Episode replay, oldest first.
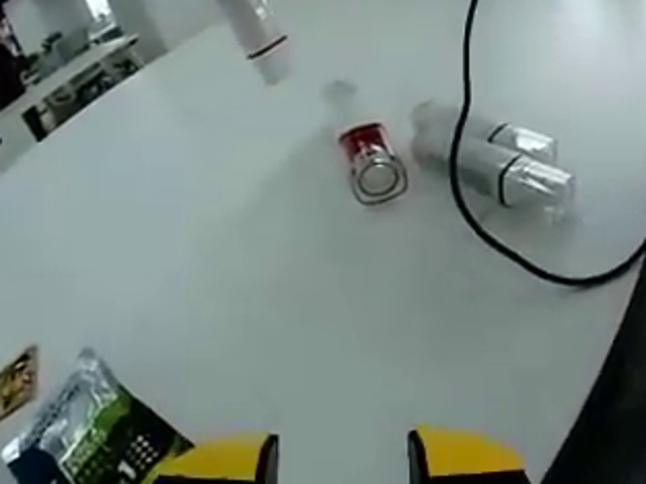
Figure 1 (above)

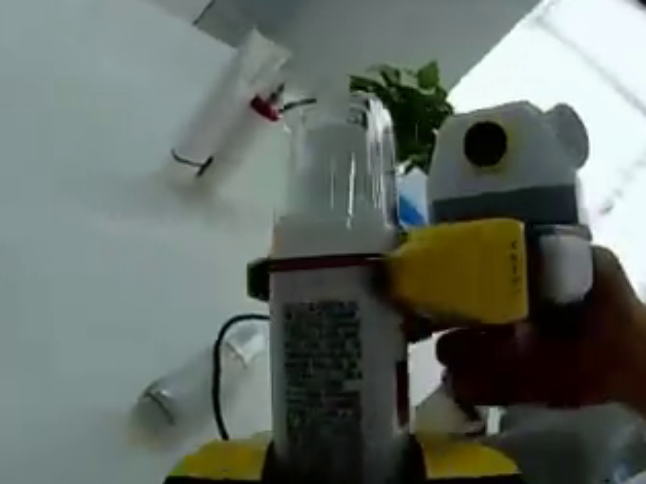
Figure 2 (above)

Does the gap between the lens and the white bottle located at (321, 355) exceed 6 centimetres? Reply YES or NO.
YES
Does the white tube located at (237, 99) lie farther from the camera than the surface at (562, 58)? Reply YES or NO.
NO
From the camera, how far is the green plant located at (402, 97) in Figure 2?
116.3 centimetres
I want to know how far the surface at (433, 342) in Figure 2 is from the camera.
67.1 centimetres
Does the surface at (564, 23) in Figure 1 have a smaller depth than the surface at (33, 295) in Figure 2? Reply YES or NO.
NO
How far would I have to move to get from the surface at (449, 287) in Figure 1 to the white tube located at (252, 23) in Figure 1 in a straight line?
26.7 centimetres
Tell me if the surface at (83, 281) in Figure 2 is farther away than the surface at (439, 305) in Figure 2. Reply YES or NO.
YES
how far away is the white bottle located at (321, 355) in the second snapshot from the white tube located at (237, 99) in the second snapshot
37.7 centimetres
